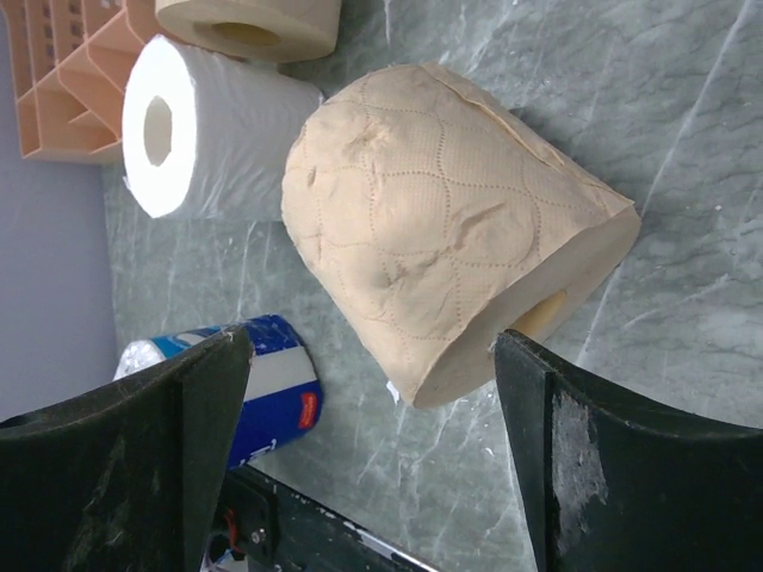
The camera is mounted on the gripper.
Relative to the jaws, the side-to-side position of the tan quilted paper towel roll located at (446, 227) is 0.02 meters to the right.
The approach-axis offset between the TCP and the white roll located at (212, 122) is 0.15 meters.
To center on the white roll located at (212, 122), the arm must translate left.
The forward distance from the fingertips along the tool axis to the tan quilted paper towel roll located at (446, 227) is 0.03 meters.
